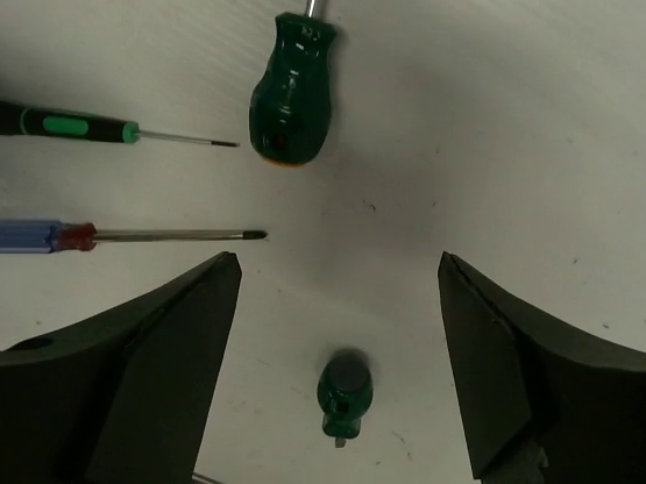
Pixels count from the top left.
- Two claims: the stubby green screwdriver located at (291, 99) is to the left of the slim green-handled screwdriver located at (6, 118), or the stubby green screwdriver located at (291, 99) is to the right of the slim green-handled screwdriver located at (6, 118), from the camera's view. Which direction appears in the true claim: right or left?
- Right.
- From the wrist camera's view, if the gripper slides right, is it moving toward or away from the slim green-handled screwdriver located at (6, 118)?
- Away from.
